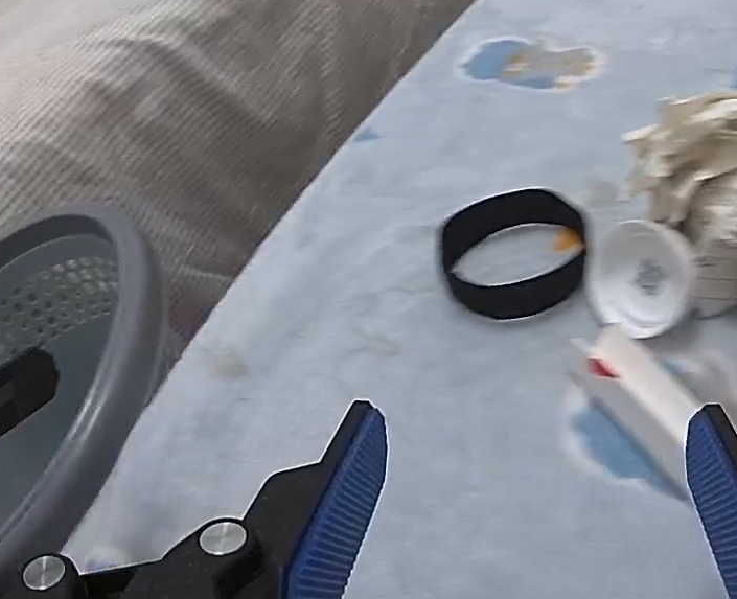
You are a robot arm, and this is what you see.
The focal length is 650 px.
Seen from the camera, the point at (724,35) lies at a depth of 30.0 cm.
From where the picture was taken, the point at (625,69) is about 30.8 cm away.
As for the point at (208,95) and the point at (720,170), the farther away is the point at (208,95).
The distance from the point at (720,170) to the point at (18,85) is 54.4 cm.
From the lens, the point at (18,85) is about 48.3 cm away.
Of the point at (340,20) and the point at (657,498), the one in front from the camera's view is the point at (657,498).
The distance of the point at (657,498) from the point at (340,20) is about 59.1 cm.
